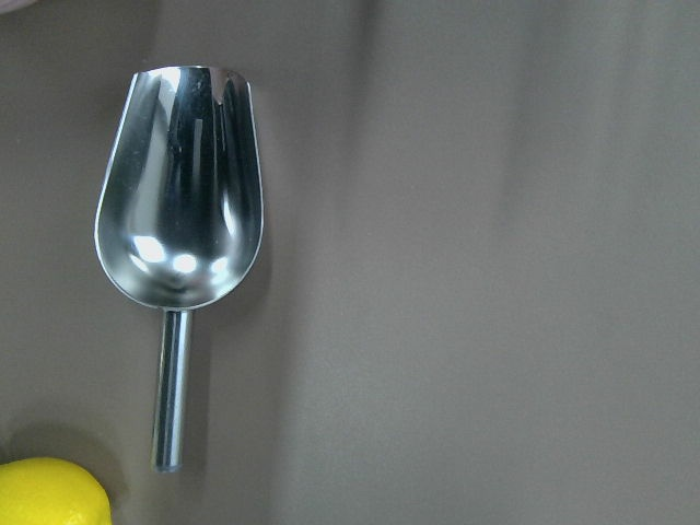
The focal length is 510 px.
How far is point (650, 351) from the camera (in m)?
0.327
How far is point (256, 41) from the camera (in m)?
0.311
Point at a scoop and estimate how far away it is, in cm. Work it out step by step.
Location: (179, 209)
Edge pixels: (96, 251), (242, 280)
Apparent size = √((242 - 96)² + (280 - 251)²) = 149 px
Real size ≈ 8.5 cm
Distance = focal length · real size / apparent size = 510 · 8.5 / 149 = 29.1 cm
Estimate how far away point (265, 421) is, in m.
0.347
